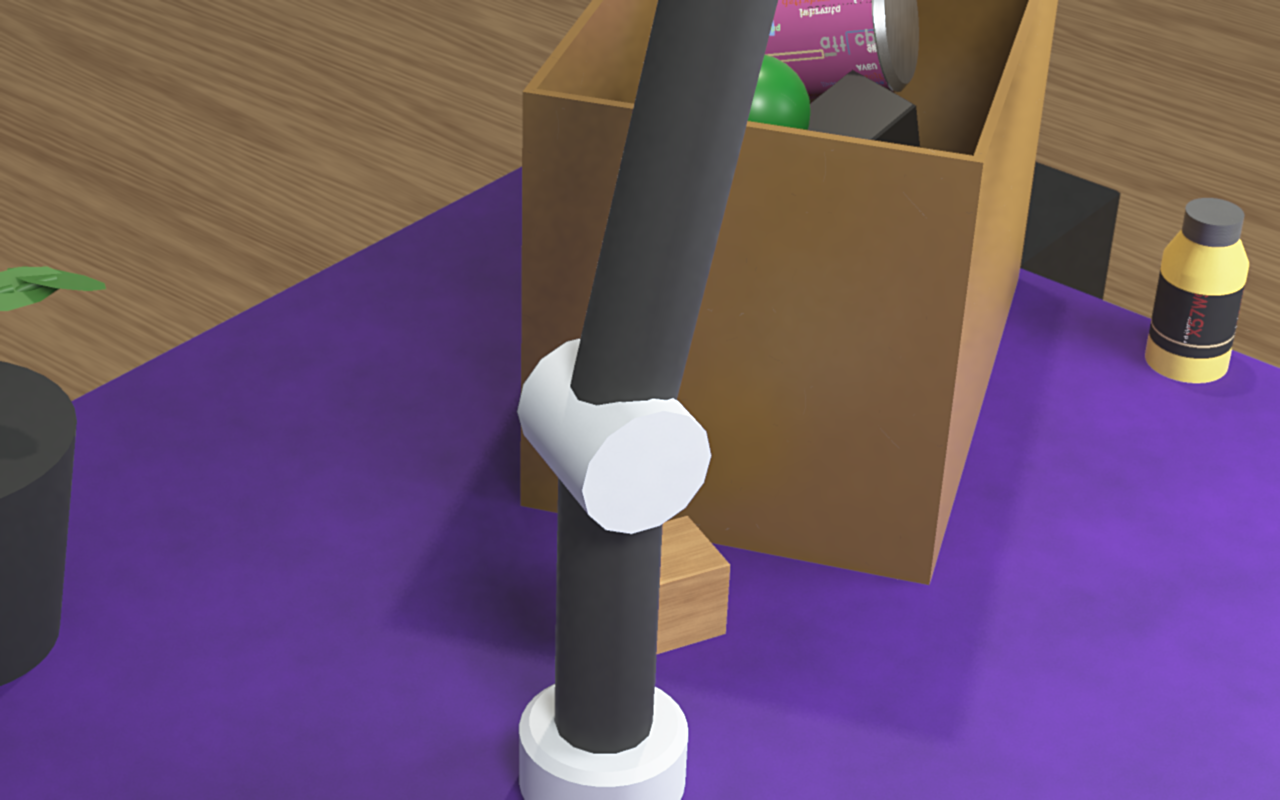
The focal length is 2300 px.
Measured from the camera, the bottle at (x=1199, y=294) is 119.4 centimeters away.
The bottle at (x=1199, y=294) and the surface at (x=678, y=672) are 37.4 centimeters apart.
The photo places the surface at (x=311, y=40) at a depth of 364.7 centimeters.
Between the surface at (x=940, y=349) and the surface at (x=1092, y=82), the greater distance from the camera belongs to the surface at (x=1092, y=82).
